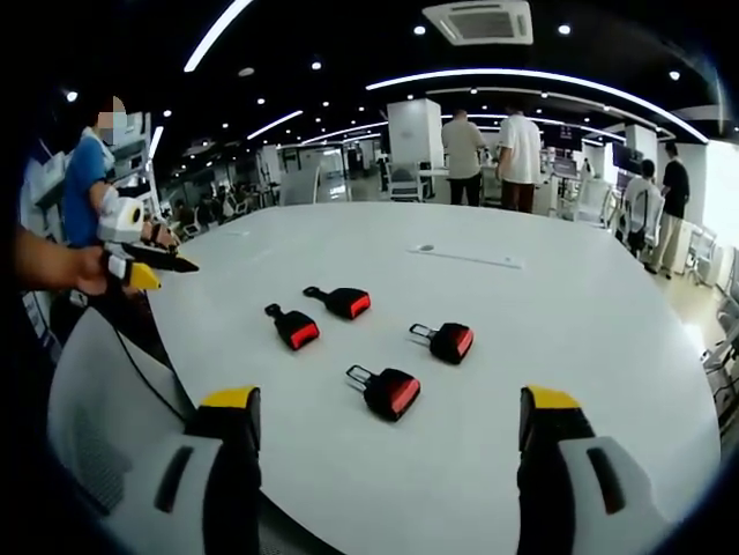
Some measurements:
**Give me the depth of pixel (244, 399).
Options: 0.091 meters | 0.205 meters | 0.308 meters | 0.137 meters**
0.091 meters

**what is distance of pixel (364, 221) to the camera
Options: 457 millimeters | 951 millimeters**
951 millimeters

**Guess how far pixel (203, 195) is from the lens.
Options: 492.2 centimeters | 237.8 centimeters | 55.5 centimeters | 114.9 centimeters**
492.2 centimeters

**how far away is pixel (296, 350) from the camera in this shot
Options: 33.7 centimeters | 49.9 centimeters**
33.7 centimeters

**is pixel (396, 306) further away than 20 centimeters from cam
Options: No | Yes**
Yes

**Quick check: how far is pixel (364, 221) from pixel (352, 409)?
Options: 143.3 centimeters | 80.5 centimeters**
80.5 centimeters

